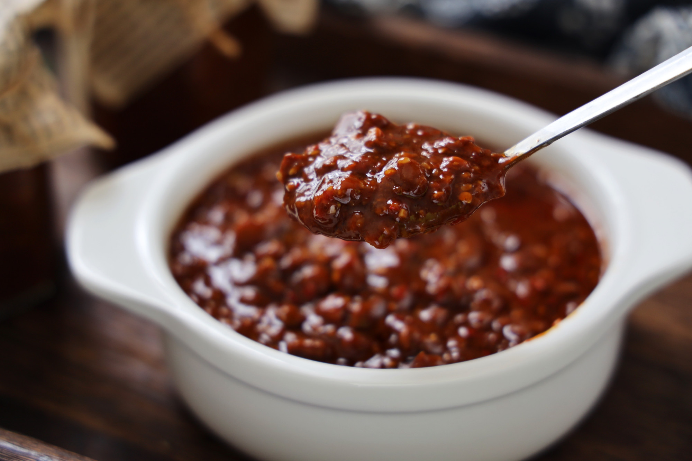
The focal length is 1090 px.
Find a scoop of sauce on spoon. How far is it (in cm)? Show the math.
Location: (387, 179)
Edges: (285, 185), (503, 173)
Size in the image = √((503 - 285)² + (185 - 173)²) = 218 px
Physical size ≈ 4.6 cm
Depth = focal length × physical size / size in the image = 1090 × 4.6 / 218 = 23.0 cm
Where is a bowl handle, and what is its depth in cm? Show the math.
Location: (114, 240)
Edges: (107, 175), (122, 305)
Size in the image = √((122 - 107)² + (305 - 175)²) = 131 px
Physical size ≈ 3.2 cm
Depth = focal length × physical size / size in the image = 1090 × 3.2 / 131 = 26.6 cm
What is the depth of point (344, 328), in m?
0.25
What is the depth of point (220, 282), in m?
0.27
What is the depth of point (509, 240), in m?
0.28
